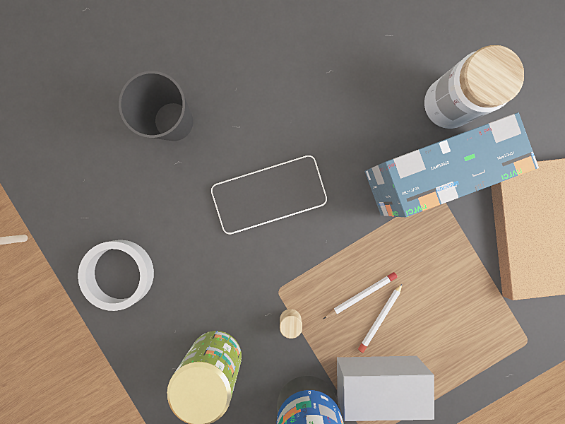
(1) Quick one: depth of the cup located at <155, 107> in centimetres? Reply in plain English.
Solution: Judging by eye, the cup located at <155, 107> is 49.1 cm from the camera.
(2) Quick one: depth of the can located at <205, 379> in centimetres? Reply in plain English.
Solution: Judging by eye, the can located at <205, 379> is 40.0 cm from the camera.
(3) Quick one: depth of the jar located at <474, 87> in centimetres? Reply in plain English.
Solution: Judging by eye, the jar located at <474, 87> is 39.3 cm from the camera.
(4) Quick one: depth of the pencil located at <362, 295> in centimetres? Reply in plain English.
Solution: Judging by eye, the pencil located at <362, 295> is 50.0 cm from the camera.
(5) Quick one: depth of the point at <20, 263> in centimetres? Reply in plain English.
Solution: Judging by eye, the point at <20, 263> is 141.8 cm from the camera.
(6) Quick one: depth of the point at <243, 247> in centimetres? Reply in plain English.
Solution: Judging by eye, the point at <243, 247> is 50.8 cm from the camera.
